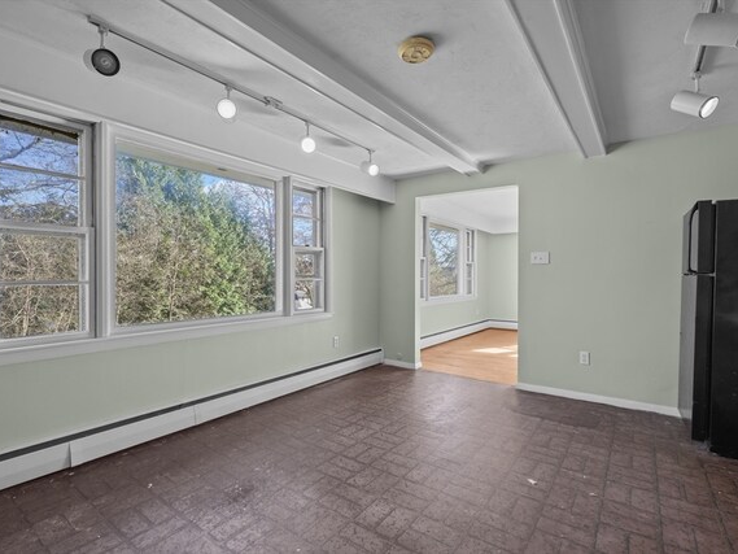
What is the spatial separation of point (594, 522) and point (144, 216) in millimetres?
3515

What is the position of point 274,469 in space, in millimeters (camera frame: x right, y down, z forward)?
(-613, 1239, 2438)

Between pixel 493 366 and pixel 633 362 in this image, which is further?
pixel 493 366

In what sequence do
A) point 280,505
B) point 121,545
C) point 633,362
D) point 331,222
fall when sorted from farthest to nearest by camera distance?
1. point 331,222
2. point 633,362
3. point 280,505
4. point 121,545

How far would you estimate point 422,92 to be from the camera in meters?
2.60

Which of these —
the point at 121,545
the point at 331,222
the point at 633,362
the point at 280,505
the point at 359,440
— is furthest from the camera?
the point at 331,222

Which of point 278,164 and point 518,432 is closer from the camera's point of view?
point 518,432

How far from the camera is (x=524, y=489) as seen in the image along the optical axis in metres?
2.21

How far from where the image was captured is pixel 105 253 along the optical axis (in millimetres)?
2600

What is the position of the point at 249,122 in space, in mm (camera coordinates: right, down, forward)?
(-1026, -1325, 3238)

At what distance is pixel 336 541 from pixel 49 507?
1.57 m

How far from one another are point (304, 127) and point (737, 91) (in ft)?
10.3

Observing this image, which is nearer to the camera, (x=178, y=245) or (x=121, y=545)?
(x=121, y=545)

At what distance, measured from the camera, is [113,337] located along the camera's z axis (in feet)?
8.64

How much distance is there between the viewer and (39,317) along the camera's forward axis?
241 cm

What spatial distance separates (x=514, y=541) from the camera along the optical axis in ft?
5.87

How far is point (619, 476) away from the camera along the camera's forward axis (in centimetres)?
235

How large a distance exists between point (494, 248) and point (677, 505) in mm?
7351

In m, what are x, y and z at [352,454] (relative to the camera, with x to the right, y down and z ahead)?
(-0.12, 1.24, 2.63)

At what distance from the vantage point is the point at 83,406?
2502 millimetres

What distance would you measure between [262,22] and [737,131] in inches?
148

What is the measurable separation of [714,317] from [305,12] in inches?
125

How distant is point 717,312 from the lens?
2587 mm
